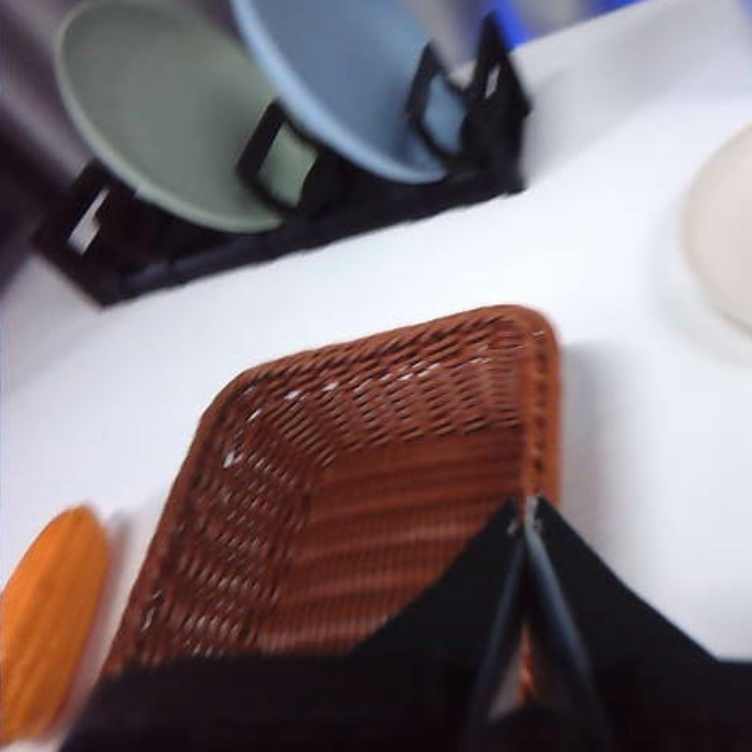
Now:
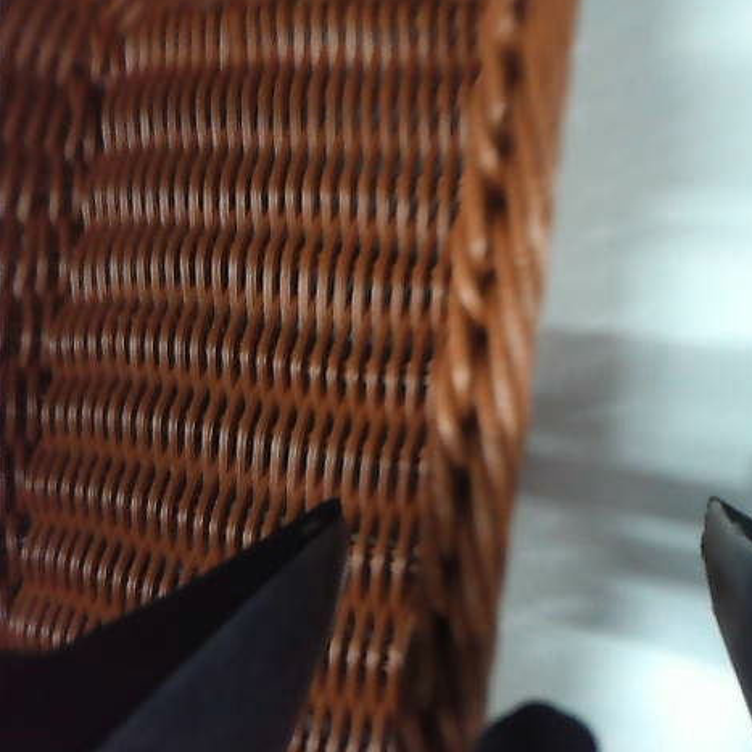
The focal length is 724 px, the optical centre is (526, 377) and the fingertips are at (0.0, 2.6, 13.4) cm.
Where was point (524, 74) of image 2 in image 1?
[544, 468]
